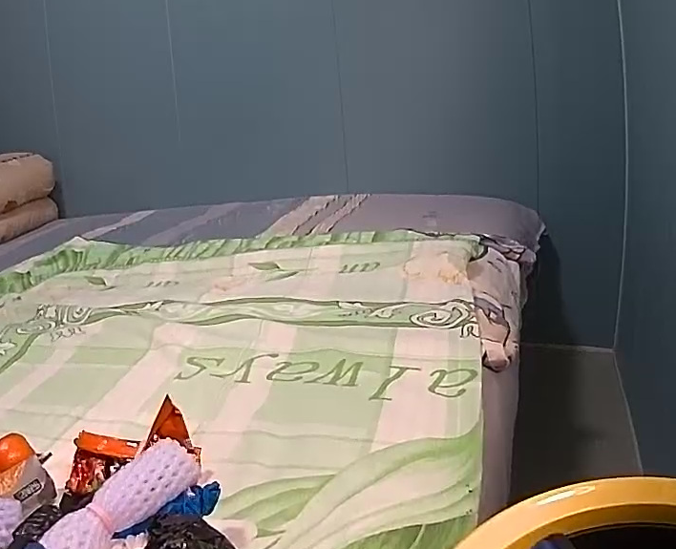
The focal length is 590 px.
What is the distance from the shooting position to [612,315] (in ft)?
5.611

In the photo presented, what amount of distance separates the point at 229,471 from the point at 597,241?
4.980 feet

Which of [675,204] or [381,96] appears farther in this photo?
[381,96]

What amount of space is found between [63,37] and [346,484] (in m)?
2.231

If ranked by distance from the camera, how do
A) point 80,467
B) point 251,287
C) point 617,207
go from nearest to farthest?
point 80,467
point 251,287
point 617,207

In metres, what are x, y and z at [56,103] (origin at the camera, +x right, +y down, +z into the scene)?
(-1.108, -0.732, 2.122)

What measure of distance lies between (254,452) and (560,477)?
898 mm

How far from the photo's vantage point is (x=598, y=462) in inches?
46.44

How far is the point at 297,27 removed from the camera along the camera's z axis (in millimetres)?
1772

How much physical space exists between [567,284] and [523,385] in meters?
0.381

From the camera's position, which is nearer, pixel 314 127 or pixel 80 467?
pixel 80 467

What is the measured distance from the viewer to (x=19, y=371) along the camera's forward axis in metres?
0.711

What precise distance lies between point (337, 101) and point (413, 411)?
1.438m

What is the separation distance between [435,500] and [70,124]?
2.193 metres

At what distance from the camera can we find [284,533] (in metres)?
0.381

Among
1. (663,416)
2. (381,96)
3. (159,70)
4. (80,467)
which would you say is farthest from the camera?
(159,70)

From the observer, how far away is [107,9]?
194.0cm

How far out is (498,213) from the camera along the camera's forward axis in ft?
4.846

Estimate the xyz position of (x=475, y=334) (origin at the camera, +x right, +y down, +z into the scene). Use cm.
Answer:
(16.4, 6.8, 68.3)

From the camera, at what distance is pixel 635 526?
28.8cm

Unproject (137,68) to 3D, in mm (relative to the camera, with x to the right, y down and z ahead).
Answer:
(-706, -777, 1974)

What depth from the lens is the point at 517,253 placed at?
3.610ft

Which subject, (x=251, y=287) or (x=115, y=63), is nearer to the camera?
(x=251, y=287)
